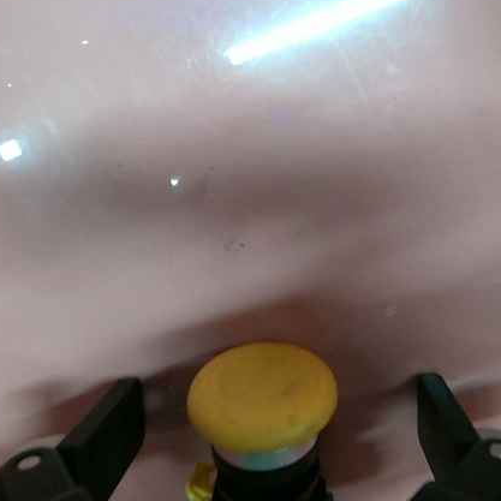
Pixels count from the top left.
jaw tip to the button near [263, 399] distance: 4.0 cm.
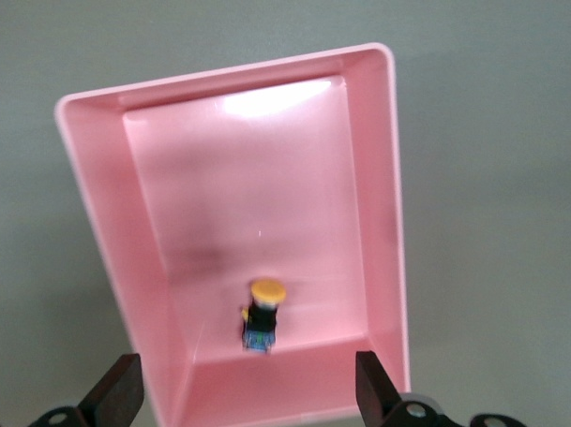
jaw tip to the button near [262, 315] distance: 24.0 cm.
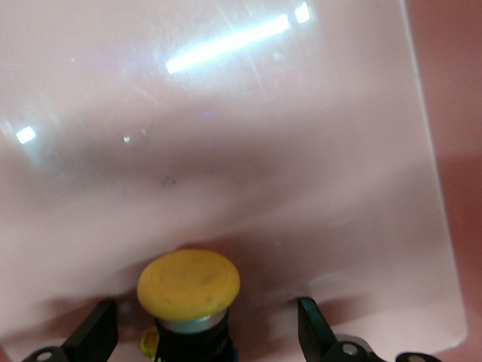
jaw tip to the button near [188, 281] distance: 4.5 cm.
